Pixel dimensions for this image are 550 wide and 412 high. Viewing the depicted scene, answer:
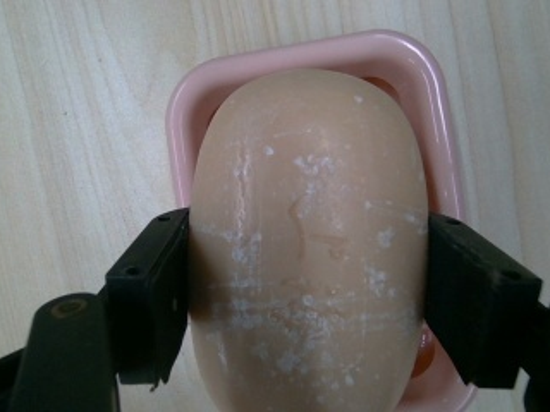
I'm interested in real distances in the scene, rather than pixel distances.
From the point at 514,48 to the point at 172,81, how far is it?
0.428 feet

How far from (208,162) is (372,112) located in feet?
0.117

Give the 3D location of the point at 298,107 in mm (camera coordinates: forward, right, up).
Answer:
(76, 5, 20)

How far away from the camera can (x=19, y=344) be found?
0.155 metres

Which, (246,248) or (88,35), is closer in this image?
(246,248)

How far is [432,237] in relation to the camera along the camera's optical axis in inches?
3.32

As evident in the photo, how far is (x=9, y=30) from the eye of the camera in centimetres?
14.8

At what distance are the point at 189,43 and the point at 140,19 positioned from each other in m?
0.022

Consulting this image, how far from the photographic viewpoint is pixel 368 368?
72 millimetres

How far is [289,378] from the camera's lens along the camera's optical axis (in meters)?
0.071

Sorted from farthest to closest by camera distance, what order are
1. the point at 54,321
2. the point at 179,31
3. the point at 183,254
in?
the point at 179,31 → the point at 183,254 → the point at 54,321

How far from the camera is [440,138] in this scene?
0.370 ft

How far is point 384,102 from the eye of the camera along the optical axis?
82 mm

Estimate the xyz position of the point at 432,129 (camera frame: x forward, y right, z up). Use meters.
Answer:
(0.113, 0.047, 0.023)

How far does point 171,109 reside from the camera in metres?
0.115

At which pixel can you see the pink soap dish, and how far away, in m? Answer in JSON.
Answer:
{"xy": [440, 103], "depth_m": 0.112}

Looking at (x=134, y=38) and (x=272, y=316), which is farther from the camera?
(x=134, y=38)

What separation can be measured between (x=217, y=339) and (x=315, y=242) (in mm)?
29
